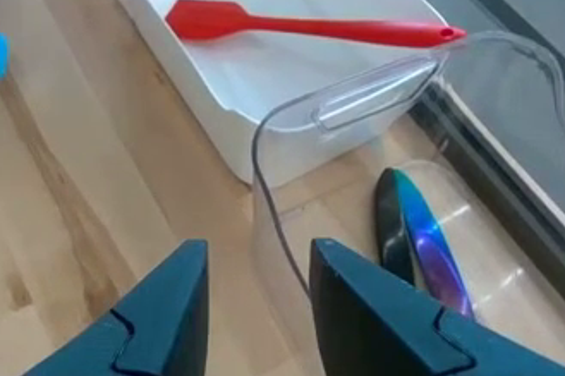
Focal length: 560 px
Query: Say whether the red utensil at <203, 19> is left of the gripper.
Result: Yes.
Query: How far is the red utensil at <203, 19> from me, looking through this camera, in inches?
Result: About 15.2 inches.
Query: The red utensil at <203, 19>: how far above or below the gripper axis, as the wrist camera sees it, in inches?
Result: Up 0.7 inches.
